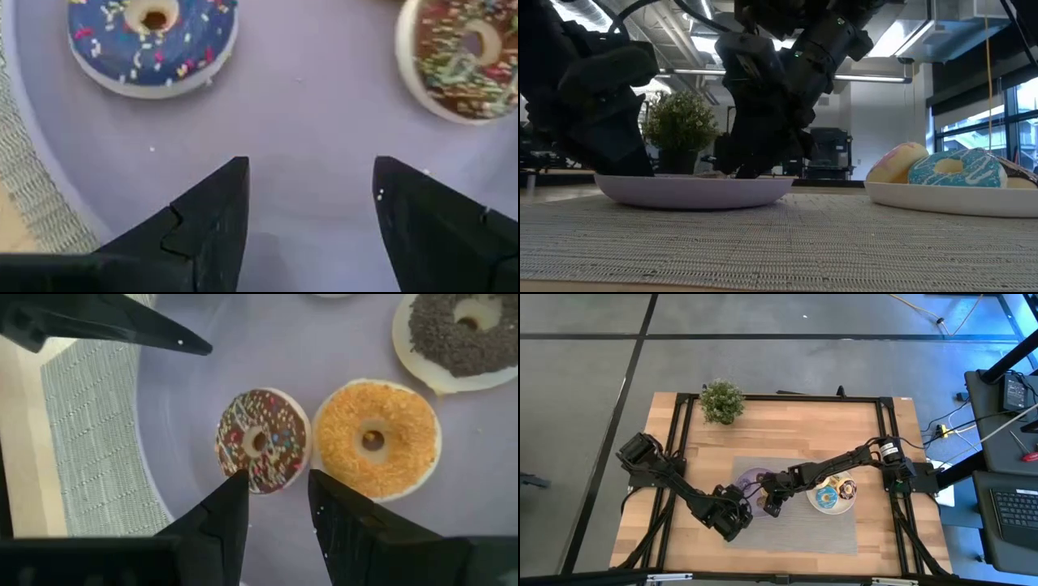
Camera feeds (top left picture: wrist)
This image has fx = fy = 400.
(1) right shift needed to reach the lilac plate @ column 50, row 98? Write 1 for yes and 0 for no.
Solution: 0
